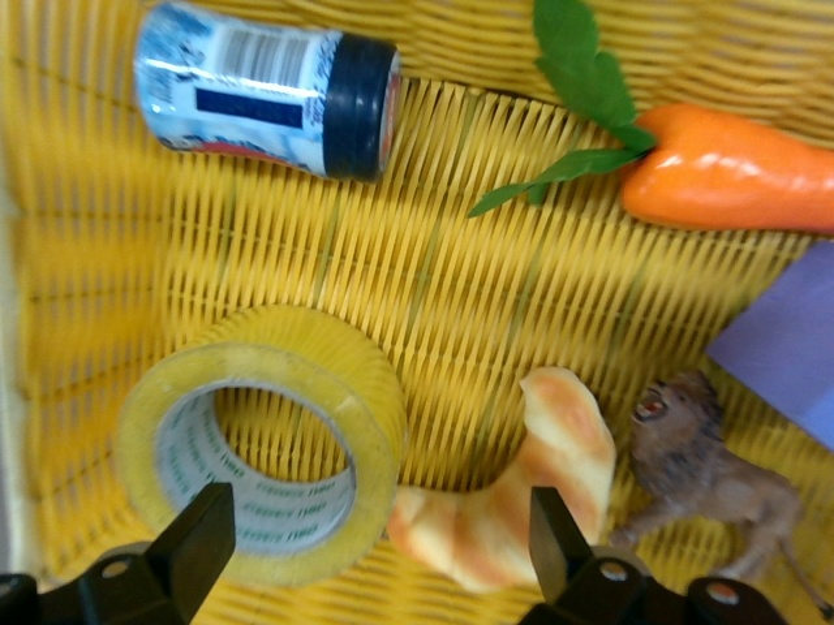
Question: How much must you move, and which ways, to put your fingers on the tape near (302,530)? Answer in centimeters.
Answer: 3.9 centimetres left, then 4.0 centimetres down, then 5.0 centimetres forward

Question: How far to go forward till I'm level with the croissant near (467,534)? Answer in centimeters.
Answer: 5.3 centimetres

Question: Vertically, in the tool's frame, how far is it from the tool tip's line to the yellow basket near (143,241)? Answer in centimeters.
Answer: 8.5 centimetres up

Question: Please say whether the croissant near (467,534) lies to the right of the robot's hand. Return a boolean.
Answer: true

Question: How far forward, along the gripper's axis, is the yellow basket near (143,241) from the tips of the jaws? Answer in centimeters.
Answer: 6.5 centimetres

